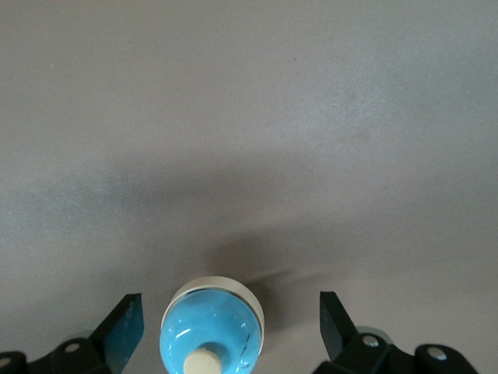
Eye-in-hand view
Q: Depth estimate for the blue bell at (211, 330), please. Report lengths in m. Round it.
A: 0.16
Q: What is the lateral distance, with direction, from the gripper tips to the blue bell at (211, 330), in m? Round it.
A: left by 0.01
